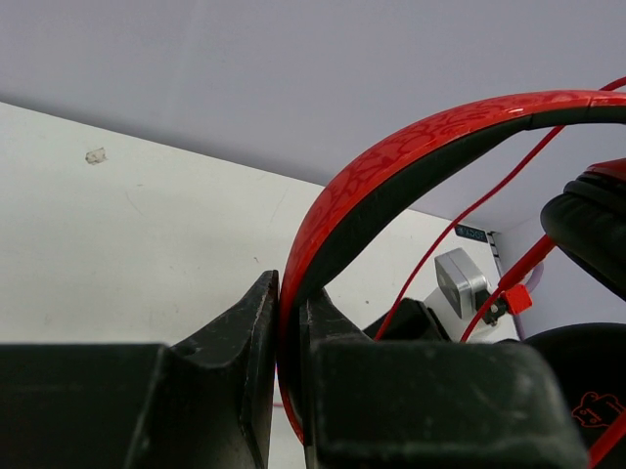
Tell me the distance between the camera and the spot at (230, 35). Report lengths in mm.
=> About 447 mm from the camera.
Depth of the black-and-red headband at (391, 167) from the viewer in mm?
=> Its depth is about 100 mm.
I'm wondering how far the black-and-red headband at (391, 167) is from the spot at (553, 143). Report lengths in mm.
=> My estimate is 693 mm.
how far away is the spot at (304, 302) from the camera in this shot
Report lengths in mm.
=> Roughly 107 mm.
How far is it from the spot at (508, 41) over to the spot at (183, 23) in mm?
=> That's roughly 390 mm.
